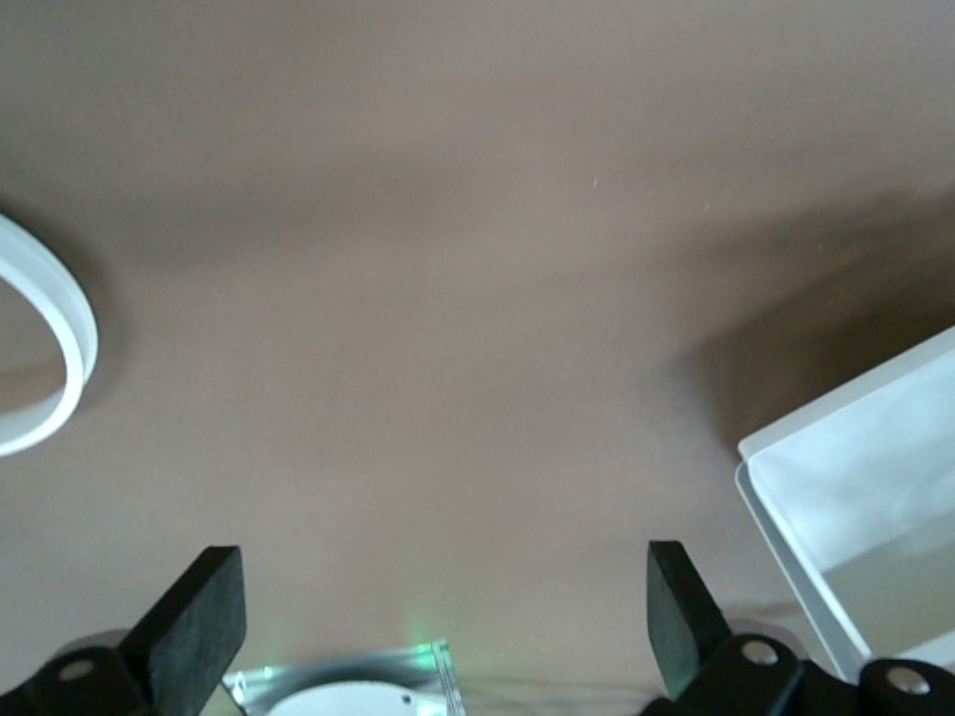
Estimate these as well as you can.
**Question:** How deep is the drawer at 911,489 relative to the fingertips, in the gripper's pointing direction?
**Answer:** 25.8 cm.

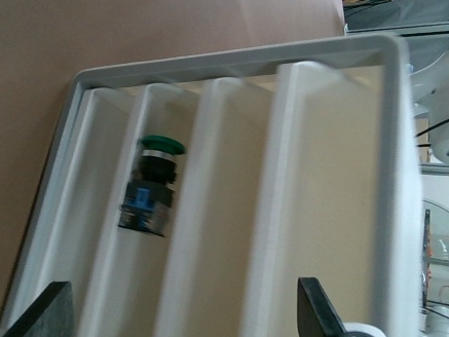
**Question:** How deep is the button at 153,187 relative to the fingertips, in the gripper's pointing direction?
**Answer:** 15.6 cm.

